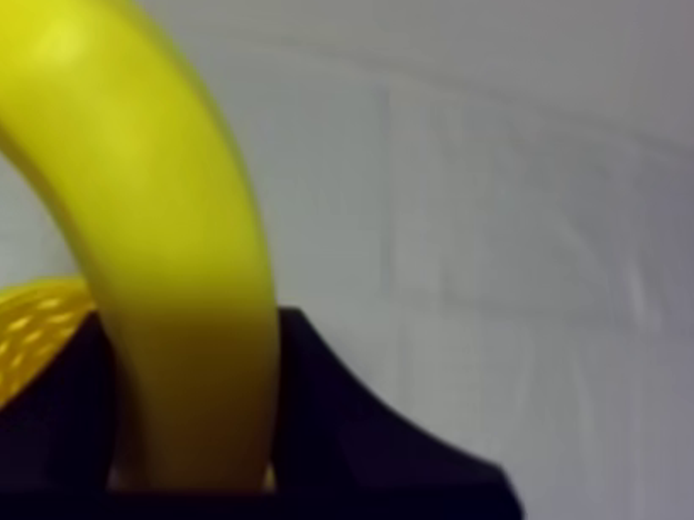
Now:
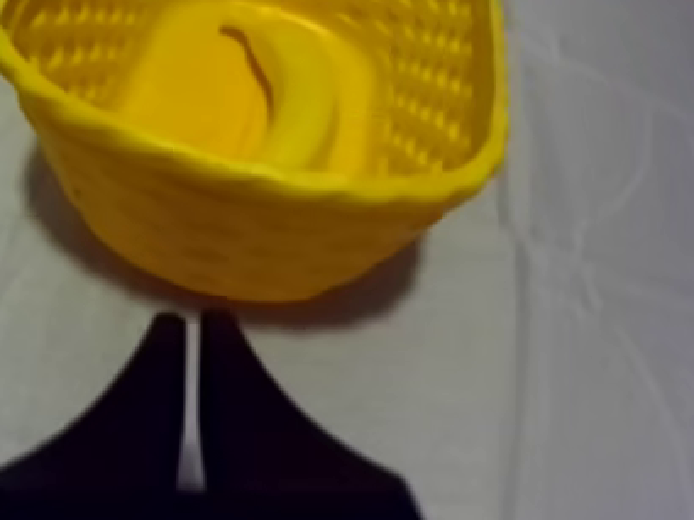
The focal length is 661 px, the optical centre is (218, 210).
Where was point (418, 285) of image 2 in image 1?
out of view
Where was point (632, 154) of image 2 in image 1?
[498, 410]
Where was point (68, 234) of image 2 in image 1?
out of view
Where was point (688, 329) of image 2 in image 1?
out of view
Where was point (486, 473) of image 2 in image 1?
out of view
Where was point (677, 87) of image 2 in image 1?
[570, 285]
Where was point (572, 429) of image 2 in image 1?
out of view
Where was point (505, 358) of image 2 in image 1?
out of view
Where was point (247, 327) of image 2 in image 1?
out of view
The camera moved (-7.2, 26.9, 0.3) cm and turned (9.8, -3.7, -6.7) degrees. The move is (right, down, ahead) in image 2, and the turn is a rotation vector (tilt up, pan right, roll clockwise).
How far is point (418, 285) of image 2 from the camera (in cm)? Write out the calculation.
Same point in image 1: out of view, so can't triangulate
Depth ≈ 29.4 cm
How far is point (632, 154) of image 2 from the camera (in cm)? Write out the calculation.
Same point in image 1: (498, 410)
Lens distortion: too large to triangulate
Depth ≈ 37.0 cm
